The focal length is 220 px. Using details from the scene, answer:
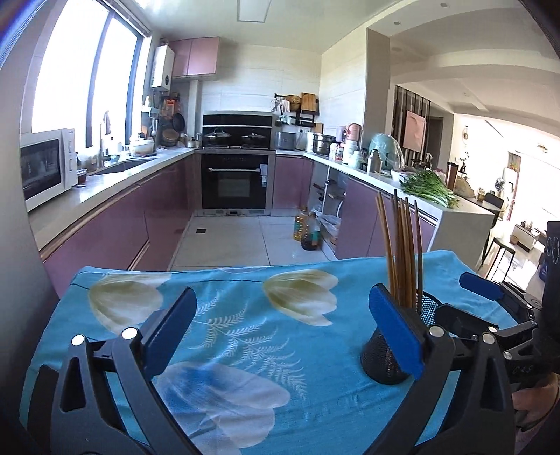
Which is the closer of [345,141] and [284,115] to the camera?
[345,141]

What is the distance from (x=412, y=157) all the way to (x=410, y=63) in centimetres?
180.3

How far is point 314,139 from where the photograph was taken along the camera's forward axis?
2143 millimetres

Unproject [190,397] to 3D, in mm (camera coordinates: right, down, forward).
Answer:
(-99, 185, 161)

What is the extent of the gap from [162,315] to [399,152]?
6.349 ft

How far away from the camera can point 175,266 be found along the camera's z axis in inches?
59.43

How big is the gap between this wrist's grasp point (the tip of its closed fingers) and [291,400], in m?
0.162

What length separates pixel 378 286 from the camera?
0.102 meters

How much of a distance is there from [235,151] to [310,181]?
34.33 inches

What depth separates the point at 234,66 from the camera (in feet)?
7.247

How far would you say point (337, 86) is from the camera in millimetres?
2047

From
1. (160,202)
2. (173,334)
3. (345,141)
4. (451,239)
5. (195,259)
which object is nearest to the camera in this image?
(173,334)

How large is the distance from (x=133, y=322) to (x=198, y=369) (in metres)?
0.126

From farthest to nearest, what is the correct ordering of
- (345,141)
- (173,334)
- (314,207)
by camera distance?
(314,207), (345,141), (173,334)

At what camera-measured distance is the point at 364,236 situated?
1.242 m

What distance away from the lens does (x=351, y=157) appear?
5.078 ft

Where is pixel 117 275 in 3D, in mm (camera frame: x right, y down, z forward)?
(-296, 89, 297)

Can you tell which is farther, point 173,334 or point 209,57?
point 209,57

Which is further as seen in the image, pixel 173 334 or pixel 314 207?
pixel 314 207

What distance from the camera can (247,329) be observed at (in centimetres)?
26.9

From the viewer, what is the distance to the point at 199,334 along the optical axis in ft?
0.805

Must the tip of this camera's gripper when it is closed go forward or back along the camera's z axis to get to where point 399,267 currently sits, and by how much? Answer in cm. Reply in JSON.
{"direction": "forward", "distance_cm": 8.6}

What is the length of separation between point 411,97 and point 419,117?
40.0 centimetres

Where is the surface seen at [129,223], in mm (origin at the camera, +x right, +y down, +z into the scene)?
(-678, -14, 785)

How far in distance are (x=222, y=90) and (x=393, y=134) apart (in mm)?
2756

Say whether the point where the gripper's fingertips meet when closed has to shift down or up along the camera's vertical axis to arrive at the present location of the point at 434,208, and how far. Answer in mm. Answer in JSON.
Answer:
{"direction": "up", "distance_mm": 105}

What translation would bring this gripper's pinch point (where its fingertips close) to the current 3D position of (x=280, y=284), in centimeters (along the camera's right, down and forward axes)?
(-0.2, 6.1, 21.9)
